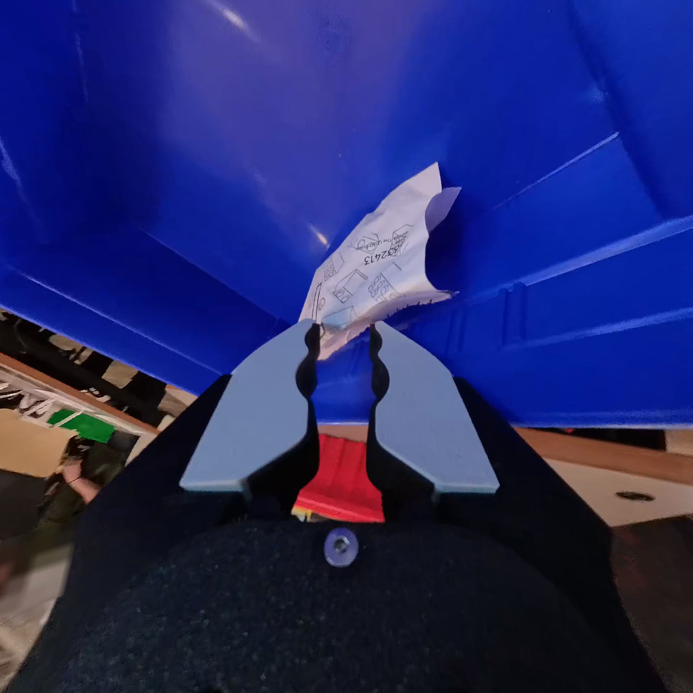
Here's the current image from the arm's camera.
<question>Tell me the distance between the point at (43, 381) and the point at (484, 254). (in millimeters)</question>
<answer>About 1691mm</answer>
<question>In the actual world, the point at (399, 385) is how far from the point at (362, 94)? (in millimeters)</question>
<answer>About 117mm</answer>
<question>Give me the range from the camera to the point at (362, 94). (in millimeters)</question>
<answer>About 117mm</answer>
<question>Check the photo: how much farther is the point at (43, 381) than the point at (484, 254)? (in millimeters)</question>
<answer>About 1058mm</answer>
